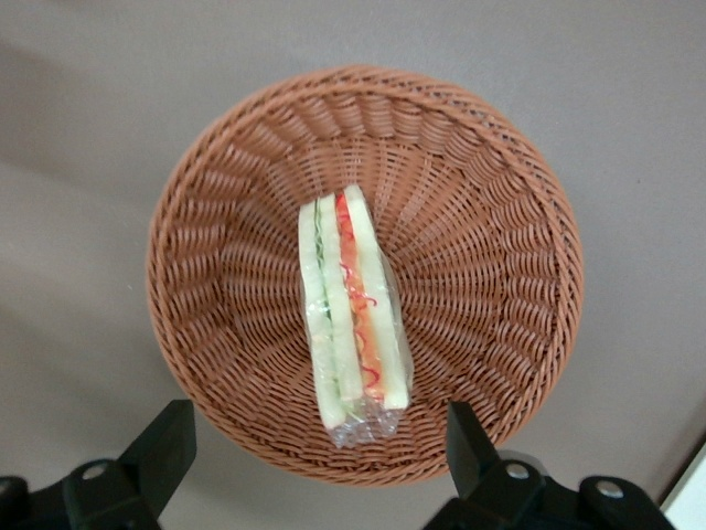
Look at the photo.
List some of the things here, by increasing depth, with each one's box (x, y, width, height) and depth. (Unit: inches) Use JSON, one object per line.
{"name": "wrapped sandwich", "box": [299, 186, 114, 261], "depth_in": 9.1}
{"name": "brown wicker basket", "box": [148, 66, 434, 420], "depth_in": 12.2}

